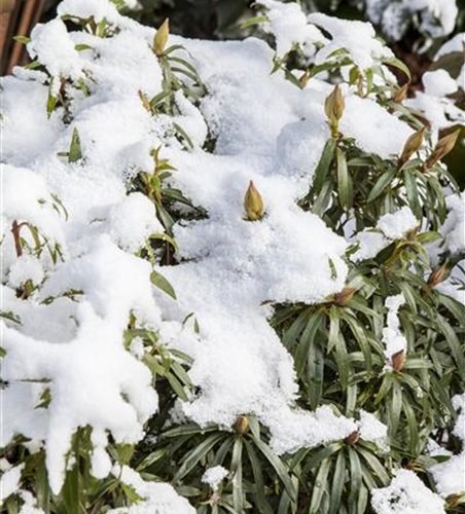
The flower bud at (334, 108) appears at a camera distance of 1.40 metres.
The distance between the lens and the stem at (16, 237) is 1.23 metres.
From where the picture was taken, the spot at pixel (311, 415) is about 1.32 metres away.
The distance of the flower bud at (334, 108) from the stem at (16, 237) is about 0.40 metres.
In this photo, of the green leaf at (307, 341) and the spot at pixel (92, 97), the one closer to the camera is the green leaf at (307, 341).
The distance separating the green leaf at (307, 341) and the spot at pixel (92, 97) is roughly 0.42 metres.
The spot at pixel (182, 304) appears at a camera distance of 1.33 metres.
